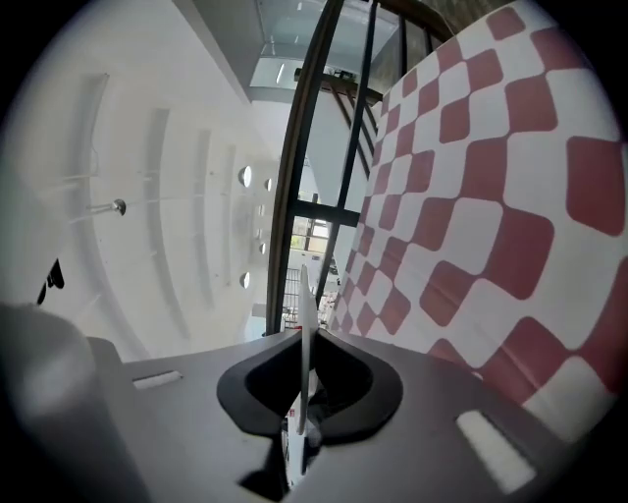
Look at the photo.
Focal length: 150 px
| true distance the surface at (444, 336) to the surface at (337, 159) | 80.8 inches |
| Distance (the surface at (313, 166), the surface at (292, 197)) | 60.9 inches |
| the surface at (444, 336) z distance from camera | 6.0 inches |
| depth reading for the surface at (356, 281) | 17.5 inches |
